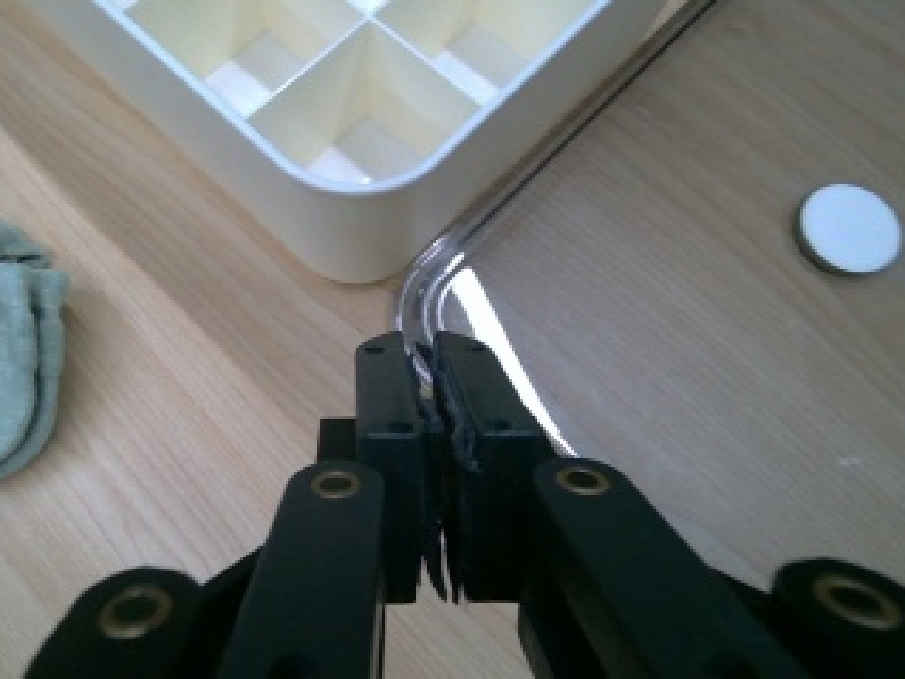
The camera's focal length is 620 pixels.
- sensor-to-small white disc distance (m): 0.220
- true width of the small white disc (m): 0.038
